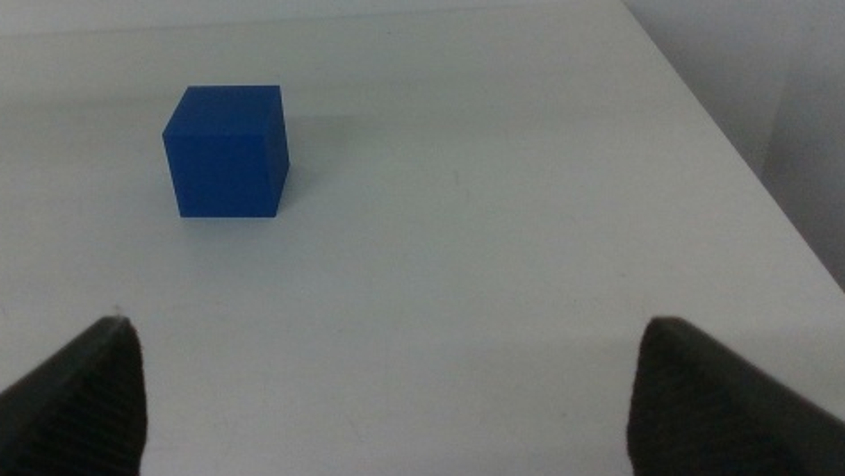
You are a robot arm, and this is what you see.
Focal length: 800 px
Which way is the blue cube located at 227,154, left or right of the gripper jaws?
Left
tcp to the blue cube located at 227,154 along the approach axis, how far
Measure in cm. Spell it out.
Twenty-seven centimetres
